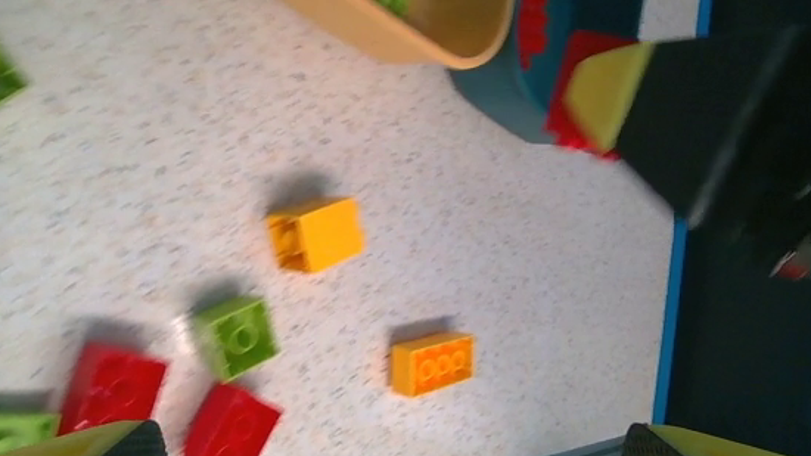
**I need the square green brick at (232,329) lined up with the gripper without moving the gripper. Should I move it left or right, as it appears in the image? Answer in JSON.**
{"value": "right"}

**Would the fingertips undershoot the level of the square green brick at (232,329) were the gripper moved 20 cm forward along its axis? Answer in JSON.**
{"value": false}

